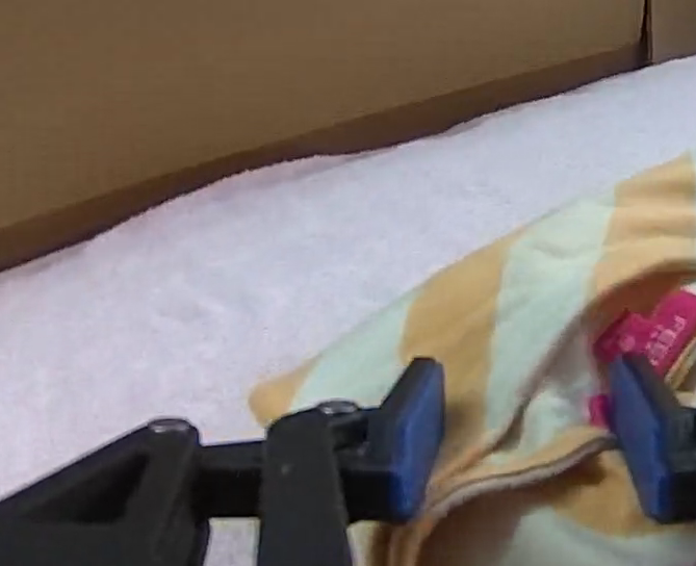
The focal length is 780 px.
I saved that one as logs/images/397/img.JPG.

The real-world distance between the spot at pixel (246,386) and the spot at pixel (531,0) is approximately 38 cm.
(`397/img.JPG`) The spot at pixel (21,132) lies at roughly 40 cm from the camera.
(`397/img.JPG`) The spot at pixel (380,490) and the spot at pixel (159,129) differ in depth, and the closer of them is the spot at pixel (380,490).
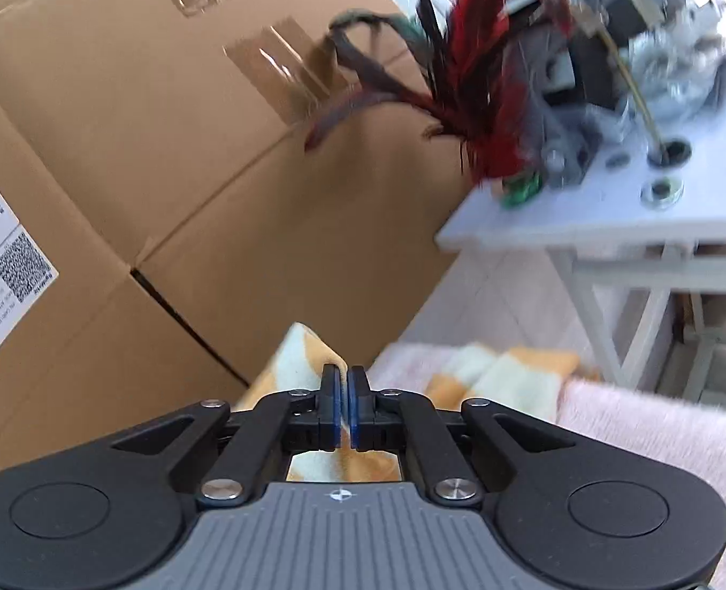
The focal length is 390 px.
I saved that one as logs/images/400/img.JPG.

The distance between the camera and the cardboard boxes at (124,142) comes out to 19 cm.
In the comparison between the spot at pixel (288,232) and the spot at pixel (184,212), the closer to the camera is the spot at pixel (184,212).
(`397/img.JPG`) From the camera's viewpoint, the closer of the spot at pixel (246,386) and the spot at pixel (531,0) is the spot at pixel (246,386).
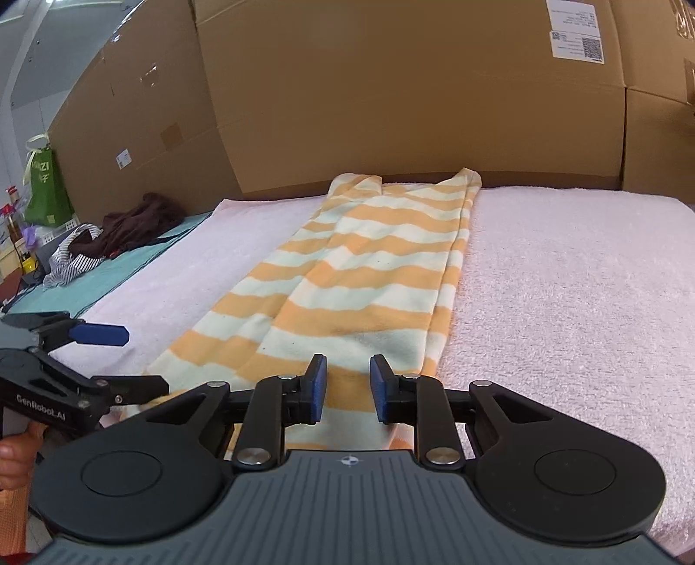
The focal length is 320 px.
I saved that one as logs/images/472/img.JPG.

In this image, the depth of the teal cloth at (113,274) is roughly 48 cm.
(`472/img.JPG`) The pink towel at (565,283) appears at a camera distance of 20 cm.
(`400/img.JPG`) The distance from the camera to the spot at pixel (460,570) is 4 cm.
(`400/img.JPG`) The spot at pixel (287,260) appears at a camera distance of 25 cm.
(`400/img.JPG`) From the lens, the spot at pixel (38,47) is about 15 cm away.
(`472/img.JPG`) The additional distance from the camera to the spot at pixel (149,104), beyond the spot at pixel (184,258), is 12 cm.
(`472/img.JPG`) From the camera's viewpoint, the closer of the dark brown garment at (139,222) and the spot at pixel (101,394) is the spot at pixel (101,394).
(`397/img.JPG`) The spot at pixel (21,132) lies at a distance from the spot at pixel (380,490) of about 36 cm.
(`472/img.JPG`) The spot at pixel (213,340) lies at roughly 22 cm from the camera.
